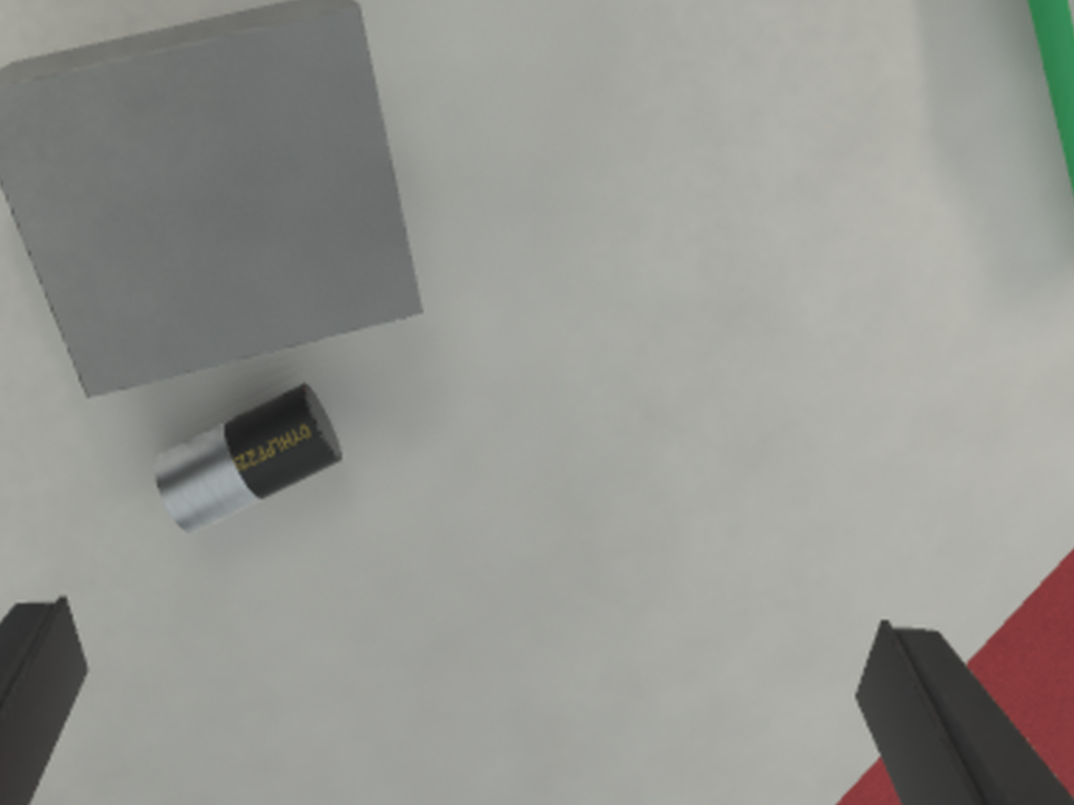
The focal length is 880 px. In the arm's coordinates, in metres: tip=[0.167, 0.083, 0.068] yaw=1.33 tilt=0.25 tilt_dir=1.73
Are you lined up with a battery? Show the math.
Battery: pixel (245, 458)
Spot straight below the gripper: (353, 293)
Error right in the image ~ -0.031 m
Error up in the image ~ -0.057 m
Image right, in the arm's axes = (cos(yaw), sin(yaw)) = (cos(1.33), sin(1.33)) = (0.238, 0.971)
Image up, in the arm's axes = (-sin(yaw), cos(yaw)) = (-0.971, 0.238)
Move = error right * image right + error up * image up = -0.031 * (0.238, 0.971) + (-0.057) * (-0.971, 0.238) = (0.048, -0.044) m
New position = tip + move = (0.167, 0.083) + (0.048, -0.044) = (0.215, 0.039) m
Length of the move = sqrt(0.048**2 + (-0.044)**2) = 0.065 m
Lined up (within 0.02 m)? 0.065 >= 0.02, so no
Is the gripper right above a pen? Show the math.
Pen: pixel (1066, 85)
Spot straight below the gripper: (353, 293)
Error right in the image ~ 0.225 m
Error up in the image ~ 0.032 m
Image right, in the arm's axes = (cos(yaw), sin(yaw)) = (cos(1.33), sin(1.33)) = (0.238, 0.971)
Image up, in the arm's axes = (-sin(yaw), cos(yaw)) = (-0.971, 0.238)
Move = error right * image right + error up * image up = 0.225 * (0.238, 0.971) + 0.032 * (-0.971, 0.238) = (0.022, 0.226) m
New position = tip + move = (0.167, 0.083) + (0.022, 0.226) = (0.189, 0.309) m
Length of the move = sqrt(0.022**2 + 0.226**2) = 0.227 m
Lined up (within 0.02 m)? 0.227 >= 0.02, so no
